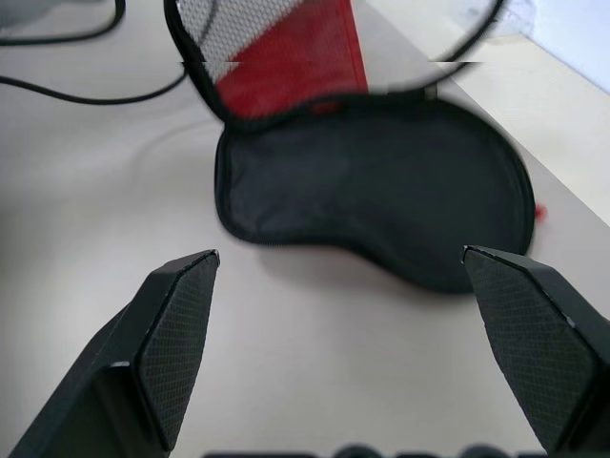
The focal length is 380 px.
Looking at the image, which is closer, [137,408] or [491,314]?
[137,408]

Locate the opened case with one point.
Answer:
[381, 196]

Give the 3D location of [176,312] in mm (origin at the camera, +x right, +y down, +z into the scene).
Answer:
(-24, 16, 73)

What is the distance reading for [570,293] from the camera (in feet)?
0.234

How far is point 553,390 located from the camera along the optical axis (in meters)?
0.069

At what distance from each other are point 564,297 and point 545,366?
0.045 feet

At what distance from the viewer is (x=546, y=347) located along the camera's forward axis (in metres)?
0.071

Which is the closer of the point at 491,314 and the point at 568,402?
the point at 568,402

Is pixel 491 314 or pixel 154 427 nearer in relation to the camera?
pixel 154 427

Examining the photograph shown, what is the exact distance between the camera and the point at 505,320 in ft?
0.281

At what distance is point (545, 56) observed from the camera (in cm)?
60.0

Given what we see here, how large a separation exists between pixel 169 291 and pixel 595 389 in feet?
0.247

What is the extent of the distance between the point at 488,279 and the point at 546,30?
27.46 inches

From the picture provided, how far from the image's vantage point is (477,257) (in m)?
0.098

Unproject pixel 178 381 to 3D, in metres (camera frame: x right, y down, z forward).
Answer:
(-0.023, 0.030, 0.073)

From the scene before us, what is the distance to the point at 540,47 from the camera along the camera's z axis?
24.17 inches

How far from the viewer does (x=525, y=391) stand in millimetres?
77
